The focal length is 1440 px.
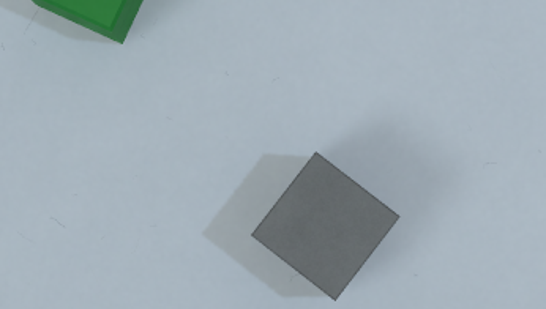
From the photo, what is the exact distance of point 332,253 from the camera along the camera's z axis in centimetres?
51.3

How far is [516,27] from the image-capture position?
1.820 feet

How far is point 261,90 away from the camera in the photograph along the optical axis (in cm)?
55.4

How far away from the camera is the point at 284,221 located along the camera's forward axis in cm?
51.4

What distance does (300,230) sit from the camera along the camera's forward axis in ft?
1.684

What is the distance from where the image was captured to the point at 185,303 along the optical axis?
0.550m
